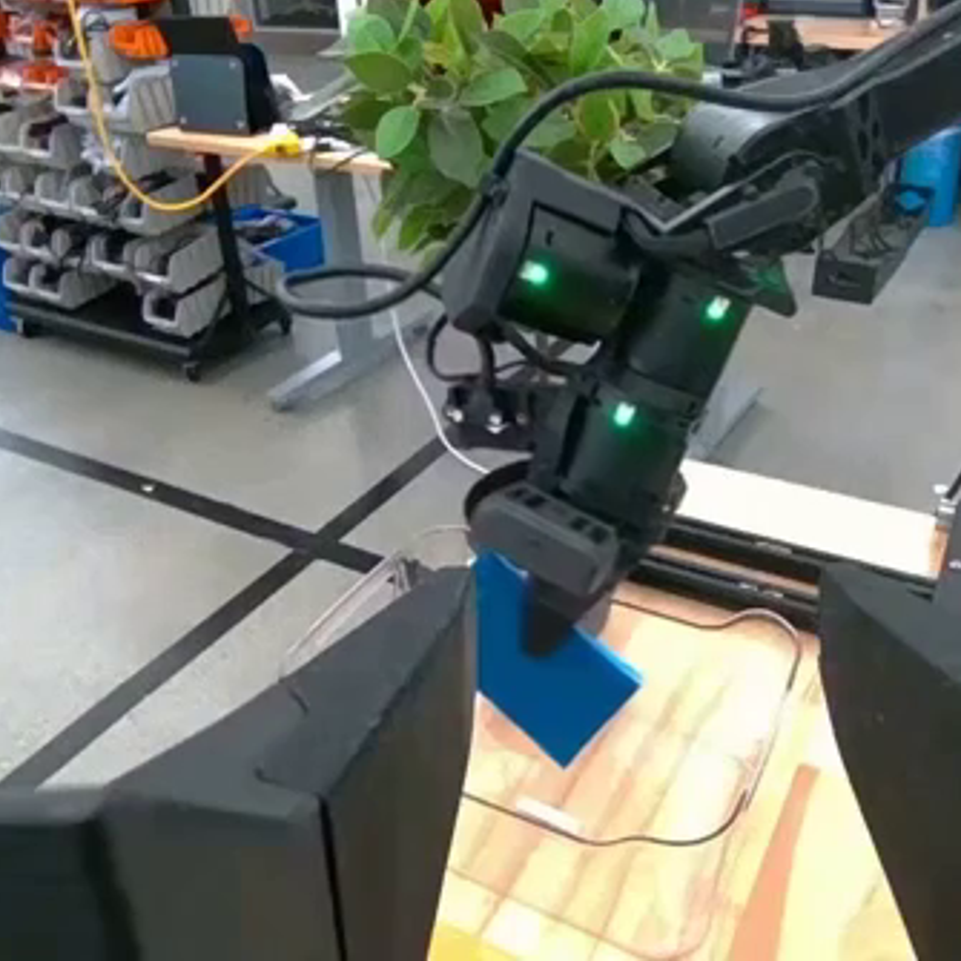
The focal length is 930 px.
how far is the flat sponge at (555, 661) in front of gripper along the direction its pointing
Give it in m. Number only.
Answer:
0.310
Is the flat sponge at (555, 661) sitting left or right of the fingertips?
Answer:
left
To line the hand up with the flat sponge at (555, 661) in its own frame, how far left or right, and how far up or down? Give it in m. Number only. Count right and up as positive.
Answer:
(-0.018, -0.204)
